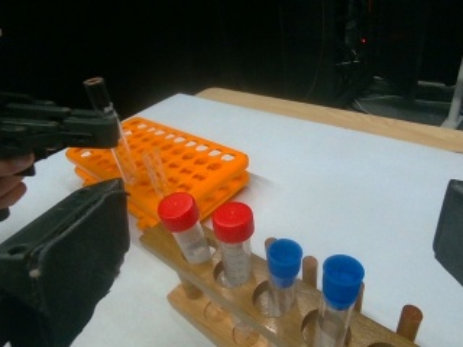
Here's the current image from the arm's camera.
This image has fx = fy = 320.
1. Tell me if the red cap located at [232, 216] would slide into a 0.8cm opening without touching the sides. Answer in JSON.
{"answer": false}
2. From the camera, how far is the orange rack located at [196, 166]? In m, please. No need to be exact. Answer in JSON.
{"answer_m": 0.35}
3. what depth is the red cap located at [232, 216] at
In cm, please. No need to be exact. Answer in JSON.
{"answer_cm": 16}
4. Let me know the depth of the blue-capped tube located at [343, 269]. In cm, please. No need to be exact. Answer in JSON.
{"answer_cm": 13}
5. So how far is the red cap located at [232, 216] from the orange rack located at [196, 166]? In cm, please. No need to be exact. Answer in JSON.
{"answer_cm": 21}
